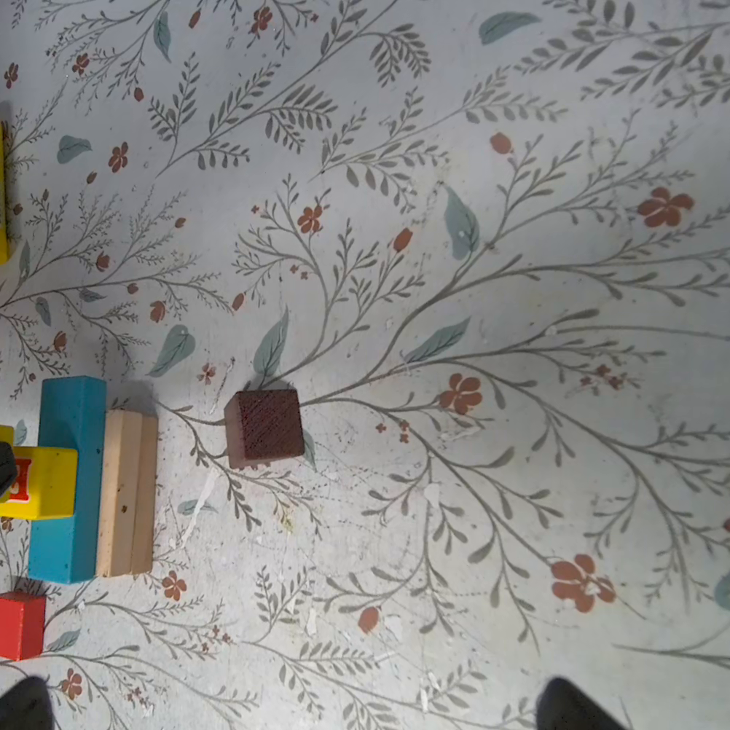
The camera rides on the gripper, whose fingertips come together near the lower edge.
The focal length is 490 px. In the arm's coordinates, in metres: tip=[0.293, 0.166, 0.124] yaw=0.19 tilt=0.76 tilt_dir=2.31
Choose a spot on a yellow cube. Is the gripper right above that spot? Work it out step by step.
Yellow cube: at (49, 484)
Spot straight below the gripper: (418, 605)
Offset right in the picture ≈ -0.143 m
Offset up in the picture ≈ 0.047 m
Picture right, in the arm's axes = (cos(yaw), sin(yaw)) = (cos(0.19), sin(0.19)) = (0.982, 0.189)
Picture up, in the arm's axes = (-sin(yaw), cos(yaw)) = (-0.189, 0.982)
Move = offset right · picture right + offset up · picture up = -0.143 · (0.982, 0.189) + 0.047 · (-0.189, 0.982) = (-0.149, 0.019) m
New position = tip + move = (0.293, 0.166) + (-0.149, 0.019) = (0.144, 0.185) m
Distance to move = √((-0.149)² + 0.019²) = 0.150 m
Lined up (within 0.02 m)? 0.150 ≥ 0.02, so no
